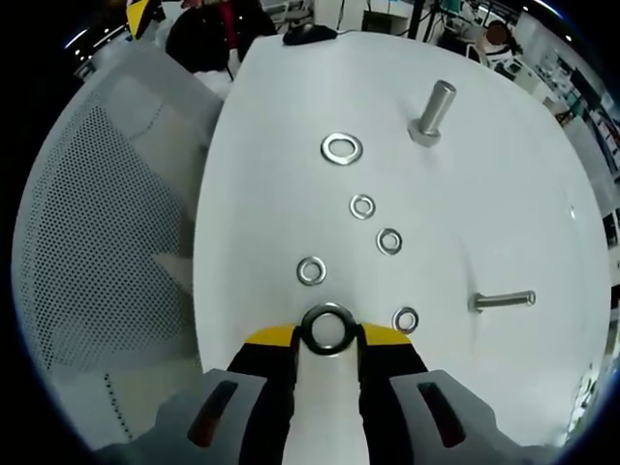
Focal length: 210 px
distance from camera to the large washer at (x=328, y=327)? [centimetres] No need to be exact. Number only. 12
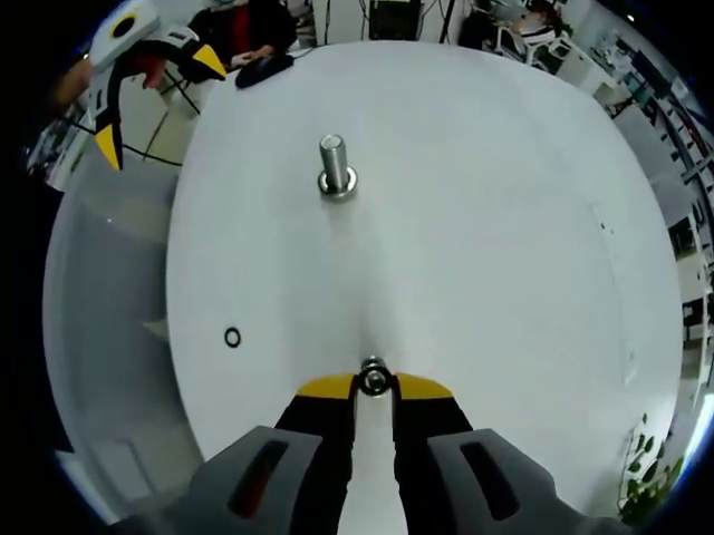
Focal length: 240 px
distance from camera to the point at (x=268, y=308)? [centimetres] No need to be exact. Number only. 19
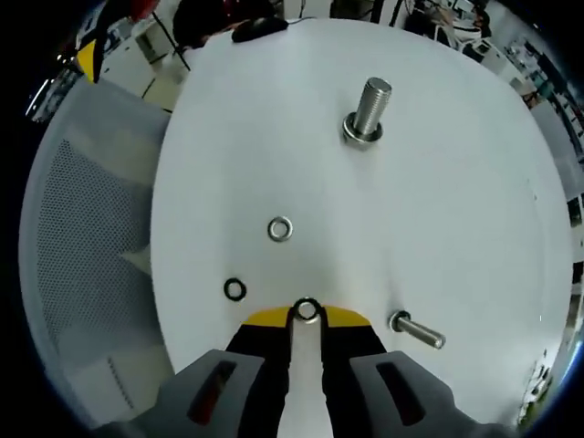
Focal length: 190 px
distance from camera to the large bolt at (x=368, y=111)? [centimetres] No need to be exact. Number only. 12
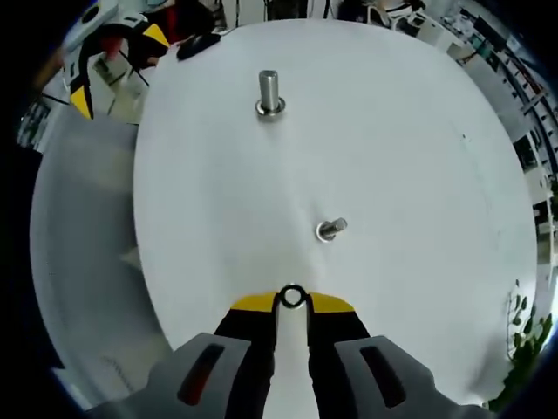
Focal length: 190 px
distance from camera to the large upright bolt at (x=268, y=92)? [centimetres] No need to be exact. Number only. 16
